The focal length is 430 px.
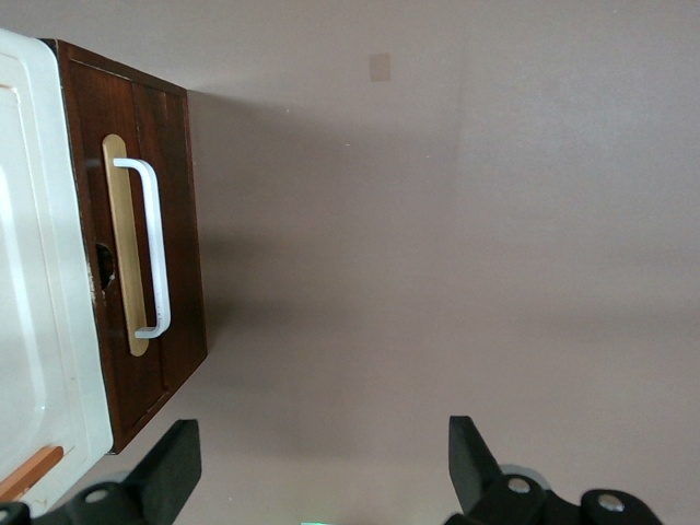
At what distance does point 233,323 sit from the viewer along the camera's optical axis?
0.576 metres

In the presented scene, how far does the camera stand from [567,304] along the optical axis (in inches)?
21.18

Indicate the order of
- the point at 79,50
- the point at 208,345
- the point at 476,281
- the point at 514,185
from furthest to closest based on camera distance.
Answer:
the point at 208,345
the point at 476,281
the point at 514,185
the point at 79,50

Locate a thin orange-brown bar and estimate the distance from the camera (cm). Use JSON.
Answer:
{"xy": [27, 471], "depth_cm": 28.8}

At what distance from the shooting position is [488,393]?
577 mm

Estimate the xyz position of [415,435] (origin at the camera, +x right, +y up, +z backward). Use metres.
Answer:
(0.088, -0.238, -0.602)

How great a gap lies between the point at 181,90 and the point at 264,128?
10.4cm

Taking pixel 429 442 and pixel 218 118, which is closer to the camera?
pixel 218 118

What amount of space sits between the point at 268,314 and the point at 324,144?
232 mm

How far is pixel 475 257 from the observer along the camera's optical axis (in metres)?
0.530

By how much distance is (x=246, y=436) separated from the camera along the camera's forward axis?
62.2 centimetres

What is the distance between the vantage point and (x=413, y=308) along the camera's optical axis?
1.814 feet

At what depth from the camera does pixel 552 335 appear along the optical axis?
0.549m

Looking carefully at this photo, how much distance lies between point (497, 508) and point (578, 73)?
51.1 cm

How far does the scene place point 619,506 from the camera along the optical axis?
0.301 ft

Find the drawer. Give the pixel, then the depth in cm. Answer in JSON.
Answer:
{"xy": [137, 241], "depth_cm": 39.9}

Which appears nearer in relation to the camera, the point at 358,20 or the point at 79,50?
the point at 79,50

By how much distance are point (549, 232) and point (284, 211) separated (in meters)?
0.327

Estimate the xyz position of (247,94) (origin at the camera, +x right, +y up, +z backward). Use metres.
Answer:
(-0.124, 0.205, -0.498)
